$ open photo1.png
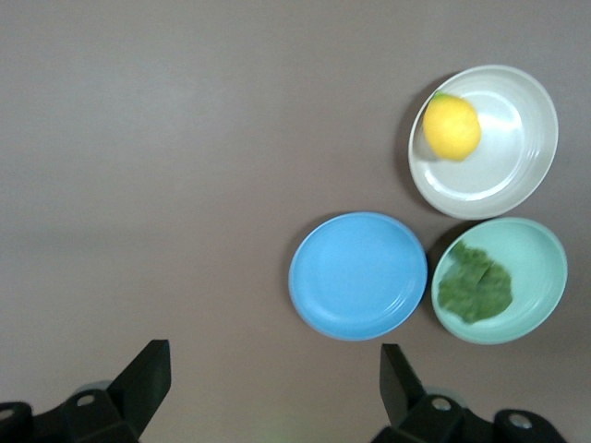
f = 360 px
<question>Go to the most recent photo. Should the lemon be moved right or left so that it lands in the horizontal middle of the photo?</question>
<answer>Left.</answer>
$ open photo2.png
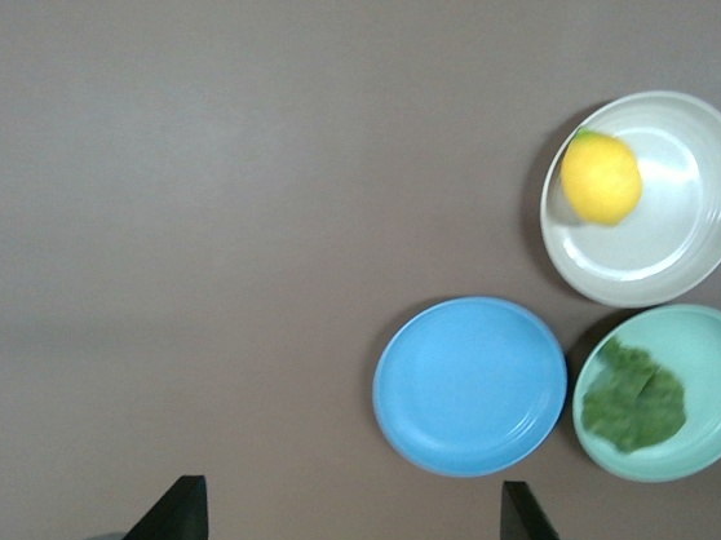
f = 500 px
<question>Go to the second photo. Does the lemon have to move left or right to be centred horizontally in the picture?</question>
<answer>Left.</answer>
